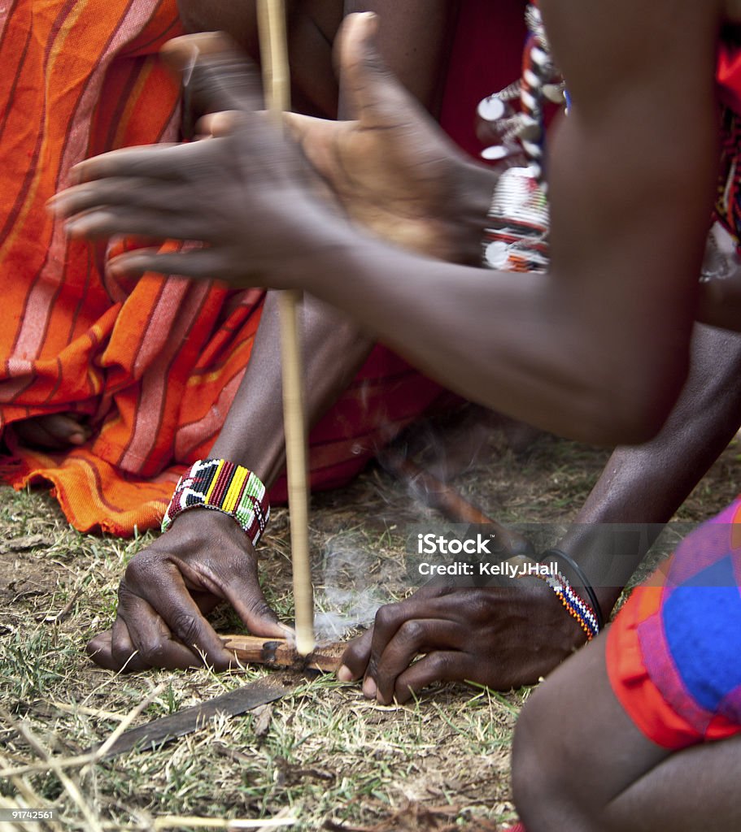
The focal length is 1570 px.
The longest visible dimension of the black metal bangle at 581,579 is 6.4 centimeters.
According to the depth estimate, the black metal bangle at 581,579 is 108.4 centimeters from the camera.
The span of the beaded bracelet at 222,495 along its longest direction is 7.1 centimeters.
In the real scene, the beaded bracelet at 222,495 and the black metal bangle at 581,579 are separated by 28.1 centimeters, point to point.
